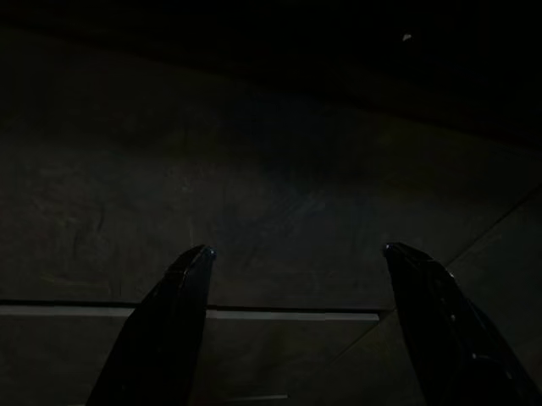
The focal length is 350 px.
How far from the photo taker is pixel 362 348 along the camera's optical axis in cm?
35.3

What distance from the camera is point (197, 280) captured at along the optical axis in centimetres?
9.5

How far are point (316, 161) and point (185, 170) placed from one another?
2.37 inches

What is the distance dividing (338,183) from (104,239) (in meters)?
0.124

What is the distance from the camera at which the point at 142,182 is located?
0.504 ft

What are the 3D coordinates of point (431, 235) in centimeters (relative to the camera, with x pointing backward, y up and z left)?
(-22.0, -2.5, -10.1)

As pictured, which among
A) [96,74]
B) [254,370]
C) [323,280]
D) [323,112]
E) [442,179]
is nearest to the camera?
[96,74]

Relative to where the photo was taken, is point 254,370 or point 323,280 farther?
point 254,370

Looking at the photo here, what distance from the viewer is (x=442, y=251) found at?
23.8 cm

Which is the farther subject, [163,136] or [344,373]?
[344,373]

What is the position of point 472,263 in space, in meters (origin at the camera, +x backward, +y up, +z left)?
(-0.256, -0.050, -0.148)

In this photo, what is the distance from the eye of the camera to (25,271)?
0.607 ft

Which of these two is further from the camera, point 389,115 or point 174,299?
point 389,115

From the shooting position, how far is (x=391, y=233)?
0.210m

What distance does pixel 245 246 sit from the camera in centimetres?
19.8

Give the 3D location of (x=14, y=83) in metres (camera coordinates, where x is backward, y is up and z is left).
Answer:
(-0.115, 0.038, 0.088)

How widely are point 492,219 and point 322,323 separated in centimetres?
15.4

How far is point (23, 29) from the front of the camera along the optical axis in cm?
10.5

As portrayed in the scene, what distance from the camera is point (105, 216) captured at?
16.5 centimetres

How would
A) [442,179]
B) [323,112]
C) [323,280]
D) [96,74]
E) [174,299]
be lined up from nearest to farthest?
[174,299] < [96,74] < [323,112] < [442,179] < [323,280]

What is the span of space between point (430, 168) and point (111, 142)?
151 mm

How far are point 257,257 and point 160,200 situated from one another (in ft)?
0.233

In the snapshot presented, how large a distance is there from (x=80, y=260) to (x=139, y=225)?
4.4 cm
